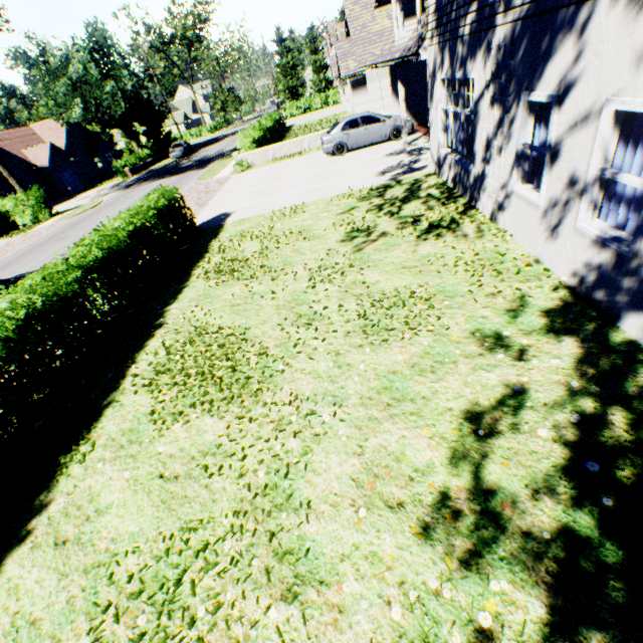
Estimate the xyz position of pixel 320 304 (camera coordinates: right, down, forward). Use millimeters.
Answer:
(-10, -337, 6543)

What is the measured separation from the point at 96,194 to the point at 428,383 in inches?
1528

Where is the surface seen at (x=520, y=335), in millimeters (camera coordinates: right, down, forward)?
(2883, 196, 4648)

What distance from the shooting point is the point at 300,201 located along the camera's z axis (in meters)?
12.6

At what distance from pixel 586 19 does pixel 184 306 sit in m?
8.43

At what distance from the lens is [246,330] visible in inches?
255

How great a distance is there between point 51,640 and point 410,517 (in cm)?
366

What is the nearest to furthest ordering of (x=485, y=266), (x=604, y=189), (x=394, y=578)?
(x=394, y=578) → (x=604, y=189) → (x=485, y=266)

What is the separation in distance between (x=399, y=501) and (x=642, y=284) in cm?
386

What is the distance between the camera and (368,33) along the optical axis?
23.5 m

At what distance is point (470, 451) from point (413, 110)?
21.0 meters

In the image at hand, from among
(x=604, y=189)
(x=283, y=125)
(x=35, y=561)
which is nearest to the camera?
(x=35, y=561)

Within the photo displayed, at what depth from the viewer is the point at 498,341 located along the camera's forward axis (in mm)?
4660

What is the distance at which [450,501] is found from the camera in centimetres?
320

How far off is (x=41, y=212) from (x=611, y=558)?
34399 mm

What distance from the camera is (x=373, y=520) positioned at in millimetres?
3230

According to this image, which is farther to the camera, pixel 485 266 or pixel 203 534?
pixel 485 266

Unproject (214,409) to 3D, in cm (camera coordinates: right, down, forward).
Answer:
(-165, 136, 497)

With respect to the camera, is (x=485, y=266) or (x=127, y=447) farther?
(x=485, y=266)

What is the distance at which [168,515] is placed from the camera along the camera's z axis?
3.80 meters

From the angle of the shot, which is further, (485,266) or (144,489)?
(485,266)

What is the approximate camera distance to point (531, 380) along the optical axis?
403 centimetres

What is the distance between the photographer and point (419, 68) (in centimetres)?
1770
